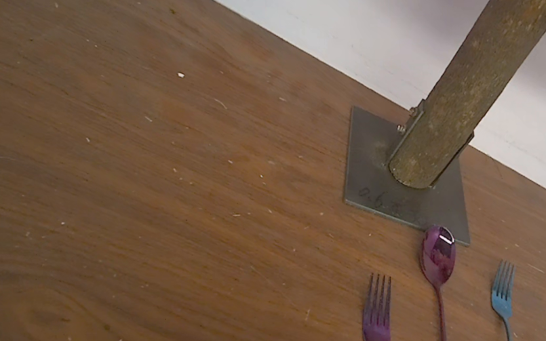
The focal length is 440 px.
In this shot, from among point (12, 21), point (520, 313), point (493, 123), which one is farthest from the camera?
point (493, 123)

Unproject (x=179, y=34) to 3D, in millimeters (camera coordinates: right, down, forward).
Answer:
(-90, -135, 551)

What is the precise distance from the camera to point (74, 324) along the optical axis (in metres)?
0.315

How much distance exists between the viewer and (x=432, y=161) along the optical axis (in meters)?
0.438

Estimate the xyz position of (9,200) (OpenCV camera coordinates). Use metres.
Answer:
(-0.165, 0.022, 0.364)

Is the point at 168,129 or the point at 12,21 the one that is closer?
the point at 168,129

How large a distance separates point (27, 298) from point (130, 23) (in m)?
0.301

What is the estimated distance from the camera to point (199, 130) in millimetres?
460

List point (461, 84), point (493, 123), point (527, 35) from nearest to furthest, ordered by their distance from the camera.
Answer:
point (527, 35) < point (461, 84) < point (493, 123)

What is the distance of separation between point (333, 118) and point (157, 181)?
0.217 m

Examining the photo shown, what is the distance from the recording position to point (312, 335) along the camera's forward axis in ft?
1.127

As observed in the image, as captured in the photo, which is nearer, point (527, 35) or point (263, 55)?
point (527, 35)

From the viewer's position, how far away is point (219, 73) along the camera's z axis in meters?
0.526

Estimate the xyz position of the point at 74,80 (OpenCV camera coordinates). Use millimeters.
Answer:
(-156, -68, 458)

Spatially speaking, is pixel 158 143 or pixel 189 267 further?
pixel 158 143

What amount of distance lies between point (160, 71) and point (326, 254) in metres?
0.240

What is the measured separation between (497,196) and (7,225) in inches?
19.78

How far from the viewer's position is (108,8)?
54.0 cm

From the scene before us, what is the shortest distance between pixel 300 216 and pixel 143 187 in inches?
4.99

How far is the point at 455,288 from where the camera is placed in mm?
412

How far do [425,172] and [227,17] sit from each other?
31.3cm

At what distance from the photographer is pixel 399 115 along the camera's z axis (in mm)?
581

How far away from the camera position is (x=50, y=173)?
386 mm
